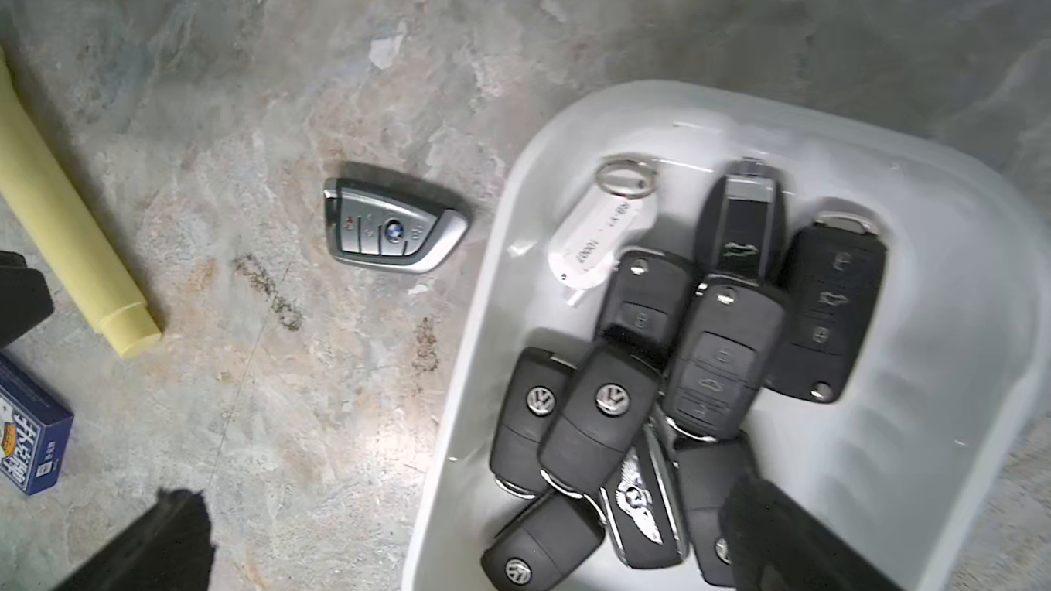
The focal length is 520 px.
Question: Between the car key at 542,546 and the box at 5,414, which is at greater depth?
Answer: The box.

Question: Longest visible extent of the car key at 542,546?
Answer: 2.5 inches.

